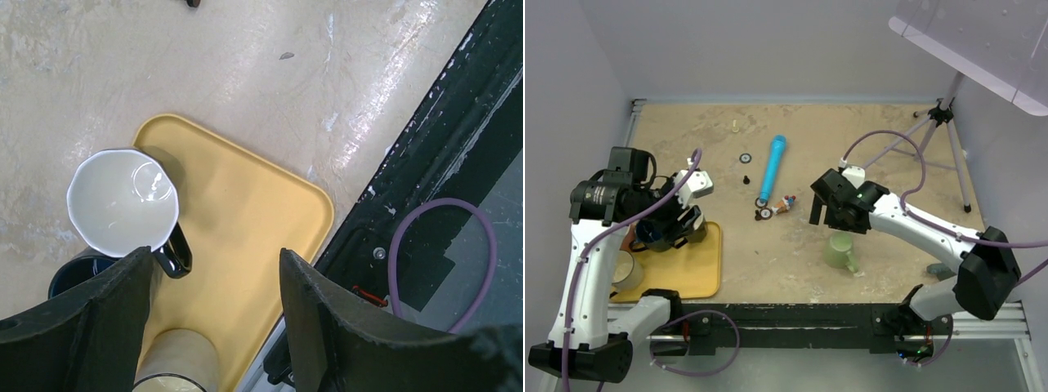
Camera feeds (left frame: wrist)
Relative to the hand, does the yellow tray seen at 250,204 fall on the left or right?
Right.

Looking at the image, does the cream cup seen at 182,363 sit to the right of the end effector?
No.

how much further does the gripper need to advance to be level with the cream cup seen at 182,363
Approximately 0.024 m.

